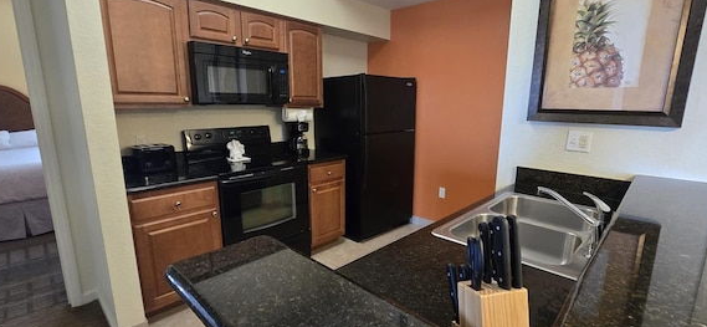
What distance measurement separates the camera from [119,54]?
1847mm

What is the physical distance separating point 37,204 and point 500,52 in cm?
441

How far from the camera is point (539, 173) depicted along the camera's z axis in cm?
169

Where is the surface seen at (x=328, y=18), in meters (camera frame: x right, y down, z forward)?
(-0.20, -1.21, 2.75)

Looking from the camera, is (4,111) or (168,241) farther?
(4,111)

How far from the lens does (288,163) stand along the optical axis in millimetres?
2457

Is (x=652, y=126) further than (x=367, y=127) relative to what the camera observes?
No

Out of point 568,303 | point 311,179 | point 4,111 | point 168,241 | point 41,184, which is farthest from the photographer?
point 4,111

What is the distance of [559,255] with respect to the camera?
1351mm

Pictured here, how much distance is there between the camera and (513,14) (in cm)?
170

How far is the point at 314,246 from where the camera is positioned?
2.85m

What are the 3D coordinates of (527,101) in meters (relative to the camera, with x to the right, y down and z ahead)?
(0.92, -0.33, 1.71)

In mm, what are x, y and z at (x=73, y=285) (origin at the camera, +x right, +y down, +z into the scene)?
(-1806, 789, 2142)

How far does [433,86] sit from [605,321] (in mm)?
2869

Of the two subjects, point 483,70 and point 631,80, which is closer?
point 631,80

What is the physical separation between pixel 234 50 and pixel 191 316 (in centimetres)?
175

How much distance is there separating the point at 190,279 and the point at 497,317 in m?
0.57

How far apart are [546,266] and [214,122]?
245 centimetres

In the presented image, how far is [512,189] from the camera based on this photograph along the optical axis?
1.74 meters

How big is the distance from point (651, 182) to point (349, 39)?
2.76 meters

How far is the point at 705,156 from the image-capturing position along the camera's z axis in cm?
135

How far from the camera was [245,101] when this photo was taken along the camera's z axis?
2.41 meters

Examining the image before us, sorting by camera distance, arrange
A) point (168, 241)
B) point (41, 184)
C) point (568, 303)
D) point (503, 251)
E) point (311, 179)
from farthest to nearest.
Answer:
point (41, 184) → point (311, 179) → point (168, 241) → point (568, 303) → point (503, 251)
